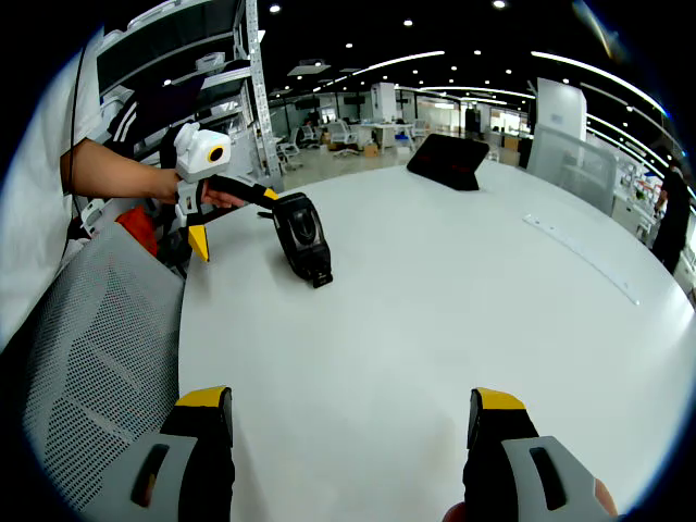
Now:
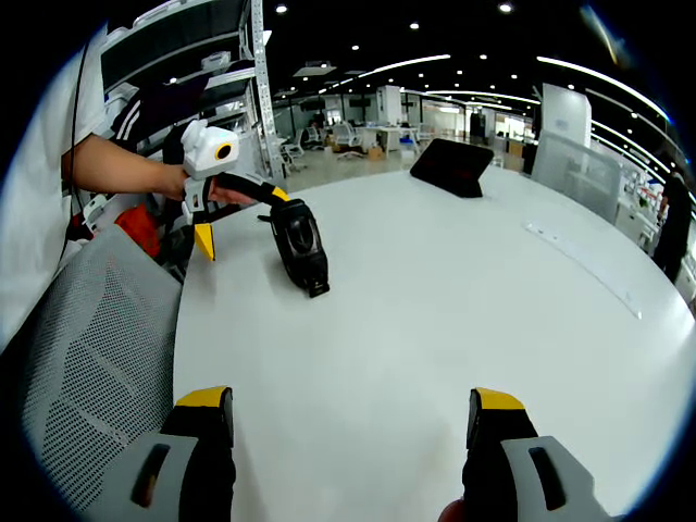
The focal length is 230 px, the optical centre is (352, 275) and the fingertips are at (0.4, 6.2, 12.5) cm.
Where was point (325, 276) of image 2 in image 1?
[328, 267]
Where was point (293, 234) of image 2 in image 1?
[296, 225]
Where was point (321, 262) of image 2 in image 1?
[324, 254]
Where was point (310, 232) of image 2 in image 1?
[313, 223]
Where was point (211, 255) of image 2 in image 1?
[205, 256]
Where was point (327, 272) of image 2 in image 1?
[330, 263]
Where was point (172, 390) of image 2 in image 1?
[177, 386]
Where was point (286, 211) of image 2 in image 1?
[288, 204]
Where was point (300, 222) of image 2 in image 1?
[303, 214]
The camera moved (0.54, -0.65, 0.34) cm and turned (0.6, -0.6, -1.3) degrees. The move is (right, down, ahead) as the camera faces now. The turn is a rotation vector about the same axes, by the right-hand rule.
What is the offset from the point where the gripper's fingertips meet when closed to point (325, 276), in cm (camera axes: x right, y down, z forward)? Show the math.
Match in image 1: (328, 267)
Lens distortion: small
Without the rotation = (328, 267) rotated by (-0.6, 0.6, 1.3) degrees = (331, 269)
Disparity in y = 269 - 276 = -7 px, too small to triangulate
Depth ~ 25.1 cm
Right of the camera = (x - centre x) * depth / focal length = (325 - 352) * 25.1 / 230 = -2.9 cm
Down from the camera = (y - centre y) * depth / focal length = (276 - 275) * 25.1 / 230 = 0.1 cm
Offset = (right, down, depth) - fingertips = (-2.9, 0.1, 25.1) - (0.4, 6.2, 12.5) = (-3.3, -6.1, 12.6) cm
Between the fingers? no
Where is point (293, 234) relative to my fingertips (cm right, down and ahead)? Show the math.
Match in image 1: (296, 225)
Lens distortion: small
Without the rotation = (296, 225) rotated by (-0.6, 0.6, 1.3) degrees = (300, 226)
Disparity in y = 226 - 234 = -8 px, too small to triangulate
Depth ~ 23.4 cm
Right of the camera ~ -6.2 cm
Down from the camera ~ -4.3 cm
Offset = (right, down, depth) - fingertips = (-6.2, -4.3, 23.4) - (0.4, 6.2, 12.5) = (-6.6, -10.5, 10.9) cm
Between the fingers? no
